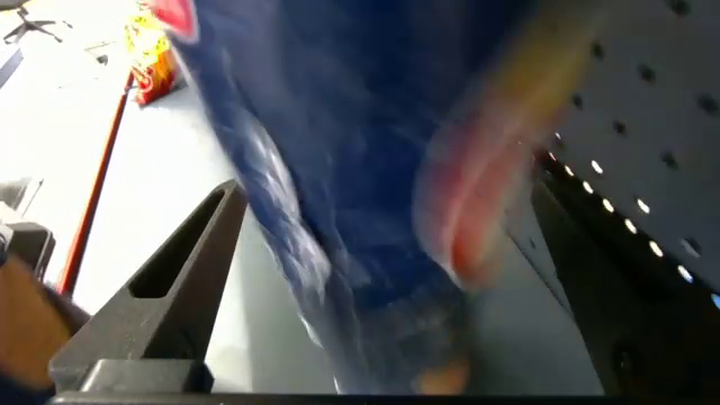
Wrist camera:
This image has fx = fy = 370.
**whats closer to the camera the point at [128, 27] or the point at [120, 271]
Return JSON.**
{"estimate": "point at [120, 271]"}

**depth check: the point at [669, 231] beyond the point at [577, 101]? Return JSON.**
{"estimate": false}

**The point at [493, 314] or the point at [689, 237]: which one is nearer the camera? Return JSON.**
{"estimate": "point at [689, 237]"}

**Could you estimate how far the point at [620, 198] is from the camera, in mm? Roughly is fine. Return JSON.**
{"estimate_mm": 175}

